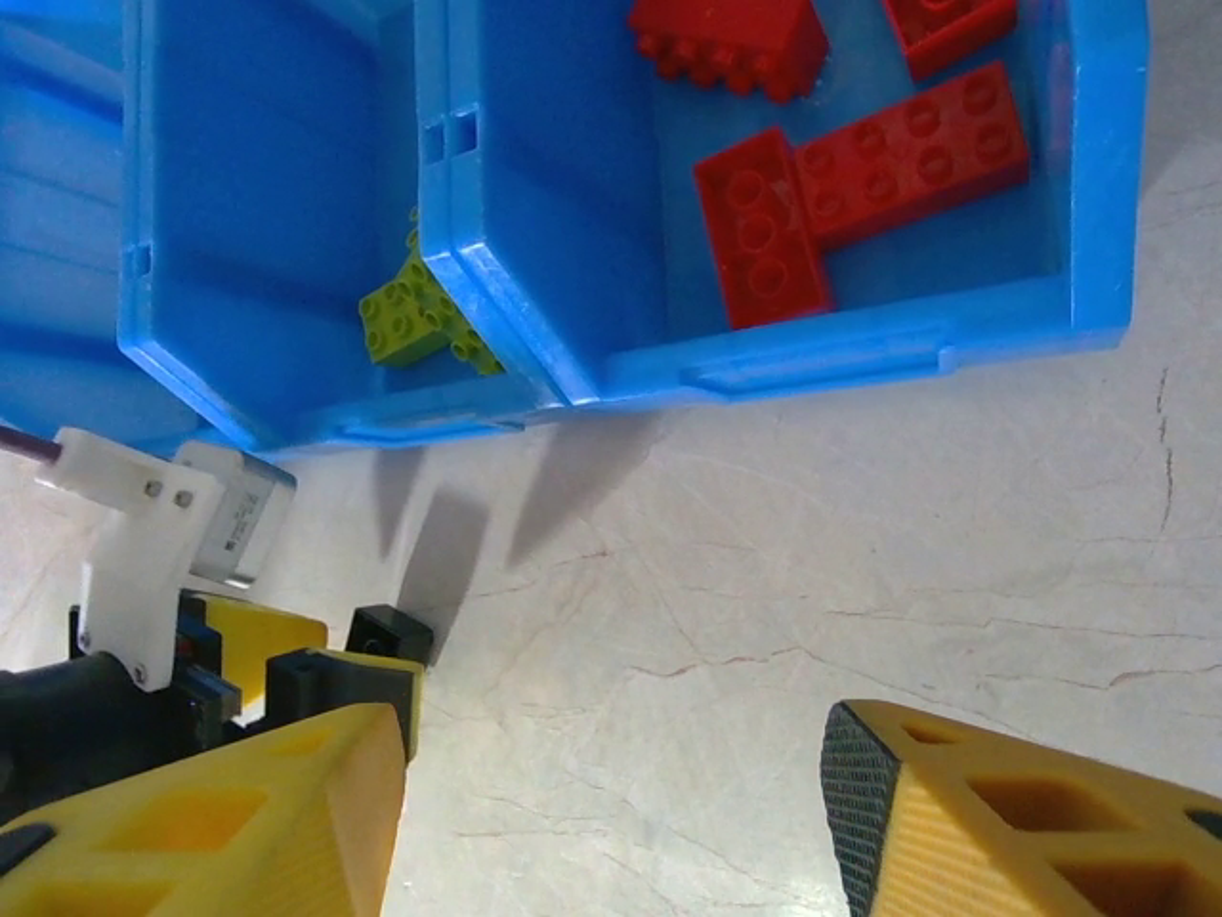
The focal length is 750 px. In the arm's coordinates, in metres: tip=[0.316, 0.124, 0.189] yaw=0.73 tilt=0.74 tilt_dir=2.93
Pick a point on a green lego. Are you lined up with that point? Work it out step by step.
Green lego: at (417, 319)
Where the gripper would land, going straight down: (868, 622)
Gap right in the image ≈ -0.177 m
Gap up in the image ≈ 0.126 m
Image right, in the arm's axes = (cos(yaw), sin(yaw)) = (cos(0.73), sin(0.73)) = (0.745, 0.667)
Image up, in the arm's axes = (-sin(yaw), cos(yaw)) = (-0.667, 0.745)
Move = gap right × image right + gap up × image up = -0.177 × (0.745, 0.667) + 0.126 × (-0.667, 0.745) = (-0.216, -0.024) m
Target = tip + move = (0.316, 0.124) + (-0.216, -0.024) = (0.100, 0.100) m
Distance to move = √((-0.216)² + (-0.024)²) = 0.217 m
Lined up (within 0.02 m)? 0.217 ≥ 0.02, so no
